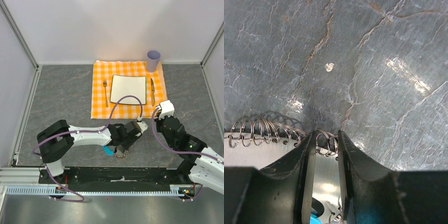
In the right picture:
What depth does the camera see the spot at pixel (256, 134) at?
approximately 6.2in
Has the spot at pixel (392, 87) got more than 4in of space between it and the camera? (yes/no)
yes
Give the depth of the spot at pixel (252, 137) relative to the camera.
approximately 6.2in
I need the actual distance from the spot at pixel (392, 87) to the spot at pixel (256, 134), not the on-screen one.
approximately 4.8in
The spot at pixel (322, 170) — depth?
approximately 6.7in
How far is the spot at pixel (322, 170) from the spot at pixel (252, 137)?
approximately 2.7in
